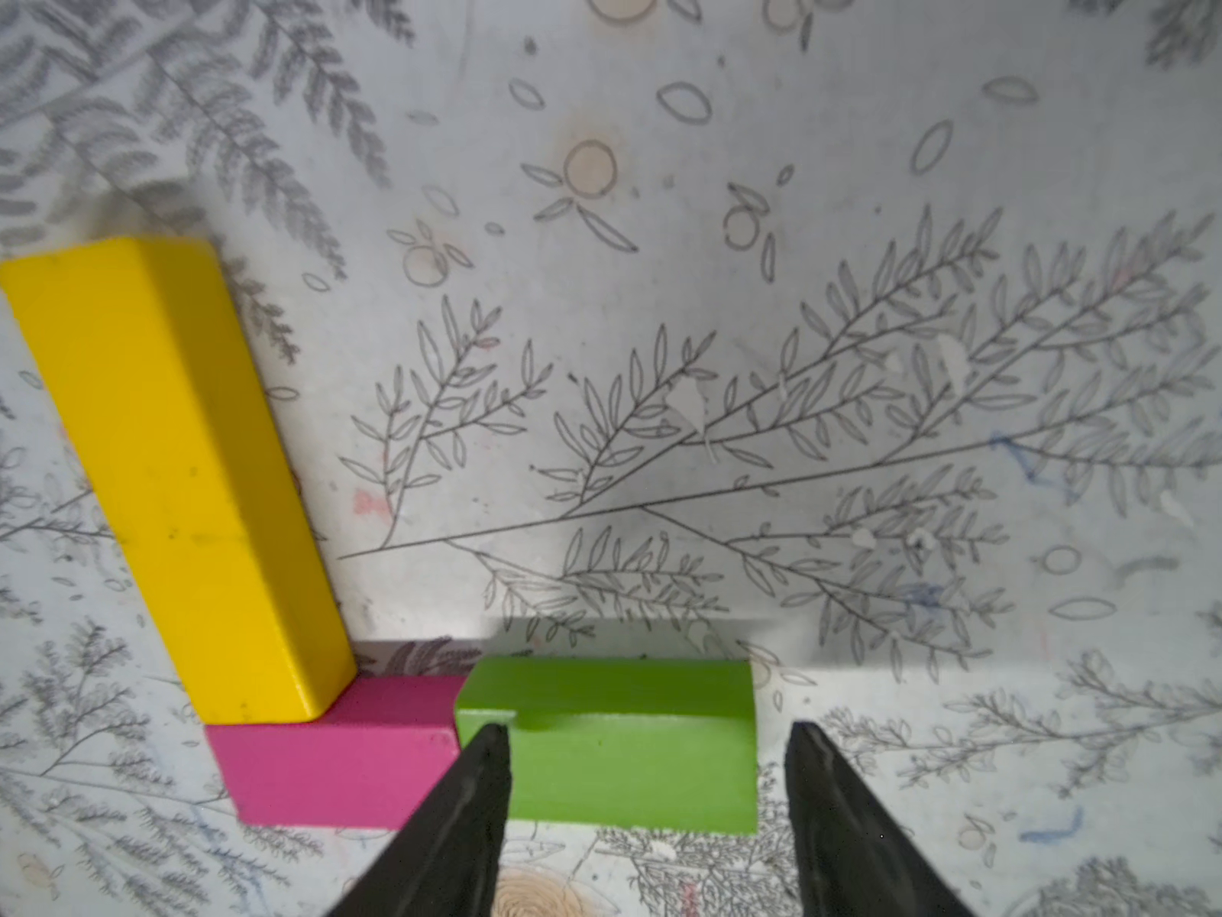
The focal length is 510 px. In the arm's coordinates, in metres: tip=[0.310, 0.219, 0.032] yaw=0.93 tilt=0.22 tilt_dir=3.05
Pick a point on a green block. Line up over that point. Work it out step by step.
Green block: pixel (619, 747)
Spot straight below the gripper: (654, 733)
Offset right in the picture: about -0.007 m
Offset up in the picture: about -0.004 m
Picture right, in the arm's axes = (cos(yaw), sin(yaw)) = (cos(0.93), sin(0.93)) = (0.598, 0.802)
Picture up, in the arm's axes = (-sin(yaw), cos(yaw)) = (-0.802, 0.598)
Move = offset right * picture right + offset up * picture up = -0.007 * (0.598, 0.802) + (-0.004) * (-0.802, 0.598) = (-0.001, -0.008) m
Target = tip + move = (0.310, 0.219) + (-0.001, -0.008) = (0.309, 0.211) m
Distance to move = sqrt((-0.001)^2 + (-0.008)^2) = 0.008 m
Lined up before the move (within 0.02 m)? 0.008 < 0.02, so yes
